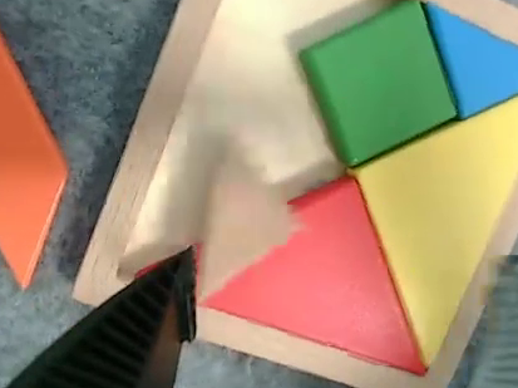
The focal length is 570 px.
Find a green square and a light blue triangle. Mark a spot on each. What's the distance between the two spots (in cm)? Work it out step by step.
Green square: pixel (375, 77), depth ~ 16.1 cm
Light blue triangle: pixel (487, 70), depth ~ 16.5 cm
Offset across the image ~ 3.3 cm
Depth offset = 16.5 - 16.1 = 0.4 cm
Total distance = sqrt(offset across the image**2 + depth offset**2) = sqrt(3.3**2 + 0.4**2) = 3.3 cm
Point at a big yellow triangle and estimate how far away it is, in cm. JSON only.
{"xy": [437, 194], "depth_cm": 16.7}
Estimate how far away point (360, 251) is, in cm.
16.6
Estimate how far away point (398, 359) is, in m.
0.17
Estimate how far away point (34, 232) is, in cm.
15.3
